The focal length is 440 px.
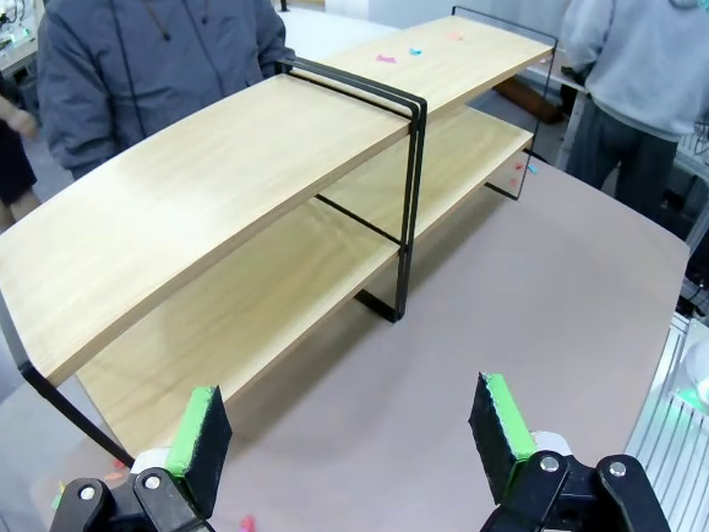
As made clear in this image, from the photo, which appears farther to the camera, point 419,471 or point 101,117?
point 101,117

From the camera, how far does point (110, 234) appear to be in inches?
12.51

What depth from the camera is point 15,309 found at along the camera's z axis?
0.263 m

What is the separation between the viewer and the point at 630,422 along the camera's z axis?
0.545 meters

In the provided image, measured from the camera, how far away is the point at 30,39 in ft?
8.575

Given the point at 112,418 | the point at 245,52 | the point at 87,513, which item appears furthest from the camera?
the point at 245,52

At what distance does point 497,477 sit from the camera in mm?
106

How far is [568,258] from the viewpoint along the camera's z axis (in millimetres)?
769

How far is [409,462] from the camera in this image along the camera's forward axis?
526 mm

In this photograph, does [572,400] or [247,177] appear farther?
[572,400]

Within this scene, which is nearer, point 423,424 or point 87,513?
point 87,513

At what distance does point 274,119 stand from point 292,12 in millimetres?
1824

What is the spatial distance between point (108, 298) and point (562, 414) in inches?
22.87

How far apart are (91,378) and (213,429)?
0.404 meters

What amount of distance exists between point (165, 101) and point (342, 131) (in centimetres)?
43.5

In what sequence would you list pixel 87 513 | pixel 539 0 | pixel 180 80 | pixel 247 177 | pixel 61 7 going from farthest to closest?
pixel 539 0 > pixel 180 80 > pixel 61 7 > pixel 247 177 > pixel 87 513

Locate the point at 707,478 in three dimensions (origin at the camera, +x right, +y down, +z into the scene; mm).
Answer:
(683, 401, 586)

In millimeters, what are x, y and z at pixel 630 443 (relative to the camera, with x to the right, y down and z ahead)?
(501, 316, 651)

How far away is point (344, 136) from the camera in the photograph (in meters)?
0.408

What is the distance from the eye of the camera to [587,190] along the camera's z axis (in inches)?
35.96

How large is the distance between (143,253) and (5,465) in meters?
1.584

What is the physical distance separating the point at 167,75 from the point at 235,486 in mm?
644

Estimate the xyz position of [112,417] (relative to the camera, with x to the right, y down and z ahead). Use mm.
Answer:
(-253, 156, 397)
